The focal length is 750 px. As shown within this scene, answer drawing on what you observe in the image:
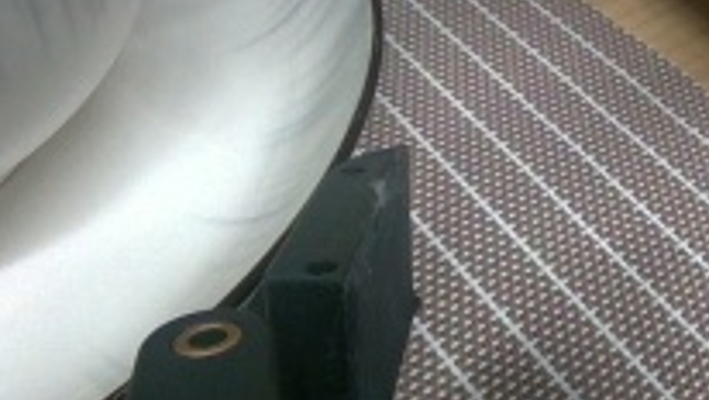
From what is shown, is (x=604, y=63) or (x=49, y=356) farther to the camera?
(x=604, y=63)

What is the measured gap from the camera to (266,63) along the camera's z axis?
0.156 m

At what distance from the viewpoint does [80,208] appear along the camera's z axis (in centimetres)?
13.9

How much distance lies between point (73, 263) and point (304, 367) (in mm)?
72

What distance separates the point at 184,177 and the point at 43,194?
0.023 metres

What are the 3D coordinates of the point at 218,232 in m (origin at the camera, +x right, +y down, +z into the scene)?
(-0.022, 0.005, 0.130)

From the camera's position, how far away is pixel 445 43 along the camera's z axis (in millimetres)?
175

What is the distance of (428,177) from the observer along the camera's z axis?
0.149 meters

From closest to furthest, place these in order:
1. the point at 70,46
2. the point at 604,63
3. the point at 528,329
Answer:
the point at 70,46 → the point at 528,329 → the point at 604,63

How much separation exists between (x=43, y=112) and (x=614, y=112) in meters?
0.110

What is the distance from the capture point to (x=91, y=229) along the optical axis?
13.5cm

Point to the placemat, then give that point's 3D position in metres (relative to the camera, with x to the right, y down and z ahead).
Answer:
(579, 239), at (0.043, 0.008, 0.138)

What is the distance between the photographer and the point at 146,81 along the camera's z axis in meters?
0.159

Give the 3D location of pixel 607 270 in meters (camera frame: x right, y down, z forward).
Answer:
(0.047, 0.013, 0.133)

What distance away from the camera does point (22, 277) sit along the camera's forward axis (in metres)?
0.129

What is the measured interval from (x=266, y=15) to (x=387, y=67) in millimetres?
28

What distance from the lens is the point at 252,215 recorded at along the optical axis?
0.130 m
